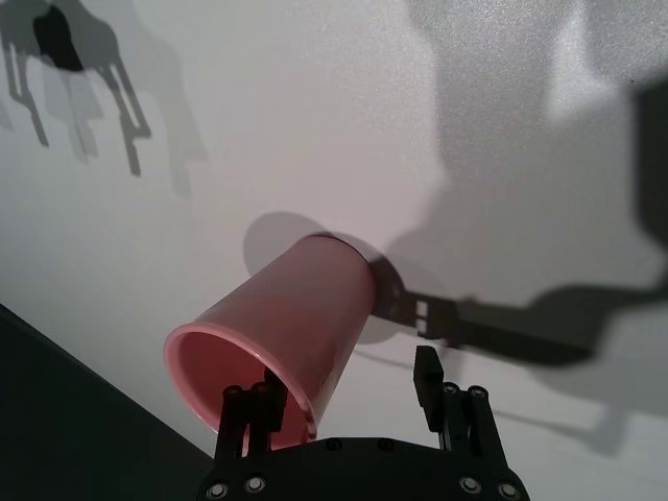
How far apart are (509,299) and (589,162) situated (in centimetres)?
6.3

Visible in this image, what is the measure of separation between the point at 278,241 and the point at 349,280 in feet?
0.18

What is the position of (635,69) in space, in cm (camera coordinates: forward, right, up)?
(11.9, 9.0, 5.3)

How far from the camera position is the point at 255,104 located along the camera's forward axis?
0.604 feet

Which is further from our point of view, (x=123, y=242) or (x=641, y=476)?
(x=123, y=242)

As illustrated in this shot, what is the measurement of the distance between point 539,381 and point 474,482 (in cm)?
11.2

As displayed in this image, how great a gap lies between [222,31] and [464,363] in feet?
0.62

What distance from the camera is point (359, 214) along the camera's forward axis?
0.19 meters

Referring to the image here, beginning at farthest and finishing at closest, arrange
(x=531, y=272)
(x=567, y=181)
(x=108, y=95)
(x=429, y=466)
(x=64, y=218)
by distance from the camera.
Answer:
(x=64, y=218), (x=108, y=95), (x=531, y=272), (x=567, y=181), (x=429, y=466)

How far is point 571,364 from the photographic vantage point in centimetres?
17.5

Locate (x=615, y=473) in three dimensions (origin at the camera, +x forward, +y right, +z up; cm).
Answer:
(19.2, 13.5, -10.6)

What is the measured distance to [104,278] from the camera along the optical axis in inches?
12.80

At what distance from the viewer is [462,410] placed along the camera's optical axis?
0.14 meters

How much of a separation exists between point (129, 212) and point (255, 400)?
181 mm

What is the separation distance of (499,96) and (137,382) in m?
0.40

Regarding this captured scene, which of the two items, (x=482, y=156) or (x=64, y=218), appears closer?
(x=482, y=156)

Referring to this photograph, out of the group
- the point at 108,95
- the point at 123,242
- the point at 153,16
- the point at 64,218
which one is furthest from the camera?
the point at 64,218

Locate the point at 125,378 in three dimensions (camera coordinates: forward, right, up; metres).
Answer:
(0.405, -0.204, -0.128)

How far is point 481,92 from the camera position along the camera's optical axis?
0.14 metres

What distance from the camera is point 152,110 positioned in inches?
8.42

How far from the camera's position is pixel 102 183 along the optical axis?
264 mm

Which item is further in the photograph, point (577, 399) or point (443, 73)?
point (577, 399)

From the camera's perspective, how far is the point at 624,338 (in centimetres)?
15.9
